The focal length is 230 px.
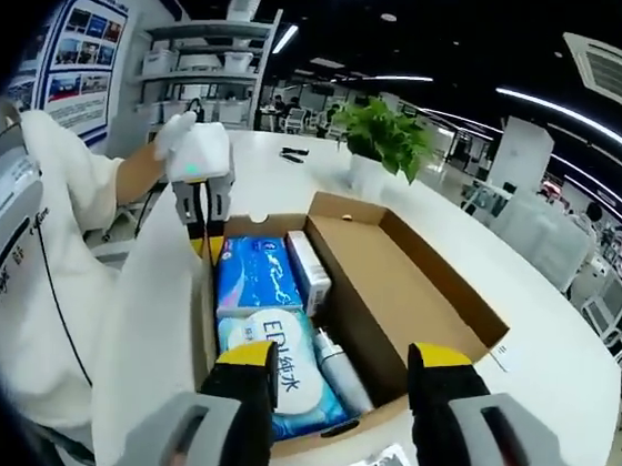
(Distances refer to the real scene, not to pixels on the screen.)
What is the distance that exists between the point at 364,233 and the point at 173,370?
1.134 ft

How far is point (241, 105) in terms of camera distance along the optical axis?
2.191 m

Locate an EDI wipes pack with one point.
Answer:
(283, 374)

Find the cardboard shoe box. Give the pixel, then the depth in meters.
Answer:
[417, 291], 0.278 meters

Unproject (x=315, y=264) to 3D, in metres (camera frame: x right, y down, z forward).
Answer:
(0.006, 0.042, 0.306)

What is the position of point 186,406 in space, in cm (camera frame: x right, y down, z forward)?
(-4.3, 5.6, 5.2)

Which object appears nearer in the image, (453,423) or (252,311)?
(453,423)

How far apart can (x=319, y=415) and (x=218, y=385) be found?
0.125m

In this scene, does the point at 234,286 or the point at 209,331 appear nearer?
the point at 209,331

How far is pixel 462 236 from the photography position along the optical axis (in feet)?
2.173

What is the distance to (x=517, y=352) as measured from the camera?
263 mm

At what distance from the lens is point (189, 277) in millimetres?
329

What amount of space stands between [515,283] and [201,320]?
2.504 ft

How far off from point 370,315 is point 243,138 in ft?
4.518

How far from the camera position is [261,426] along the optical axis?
6.3cm

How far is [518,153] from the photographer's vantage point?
10.795ft

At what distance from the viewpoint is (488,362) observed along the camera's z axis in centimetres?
25.2

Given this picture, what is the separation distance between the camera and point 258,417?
0.063 metres

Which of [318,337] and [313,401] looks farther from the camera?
[318,337]
